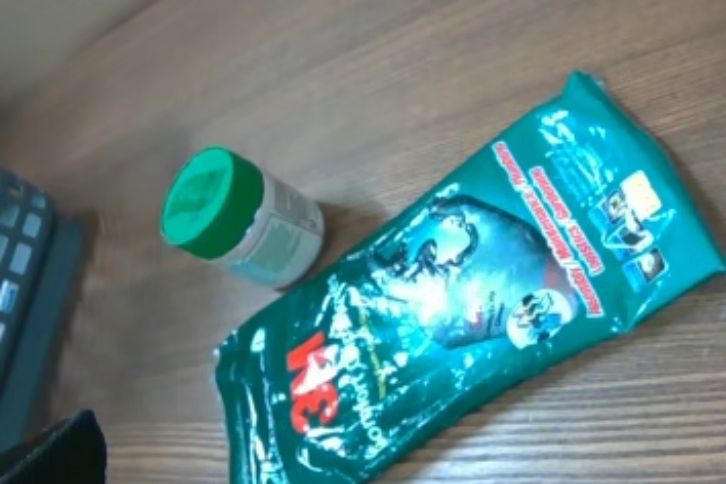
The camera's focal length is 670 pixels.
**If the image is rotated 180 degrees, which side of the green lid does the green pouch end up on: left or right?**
left

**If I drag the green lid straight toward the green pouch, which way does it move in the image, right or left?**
right

